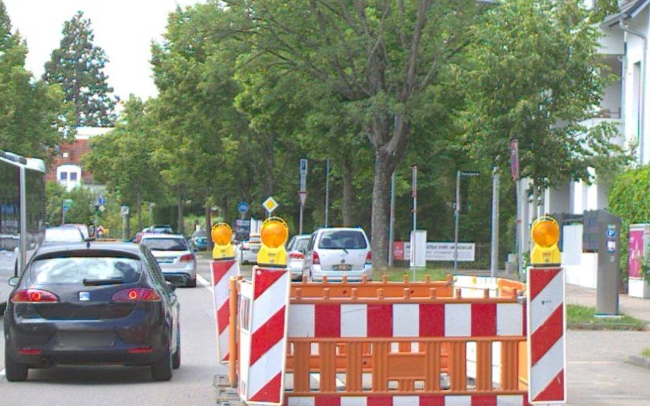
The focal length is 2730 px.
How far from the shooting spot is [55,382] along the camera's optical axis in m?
28.0

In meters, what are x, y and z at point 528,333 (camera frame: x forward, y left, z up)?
(20.97, -1.57, -0.99)

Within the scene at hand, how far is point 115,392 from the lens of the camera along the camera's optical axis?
2655 centimetres

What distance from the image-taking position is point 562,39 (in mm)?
49780

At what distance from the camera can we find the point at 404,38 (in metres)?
79.6

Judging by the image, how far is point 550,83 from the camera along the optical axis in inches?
1978

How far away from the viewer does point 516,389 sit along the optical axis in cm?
2514

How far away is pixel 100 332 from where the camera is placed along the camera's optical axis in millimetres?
27205

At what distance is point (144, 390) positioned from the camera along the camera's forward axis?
2679cm

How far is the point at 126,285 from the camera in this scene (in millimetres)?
27235
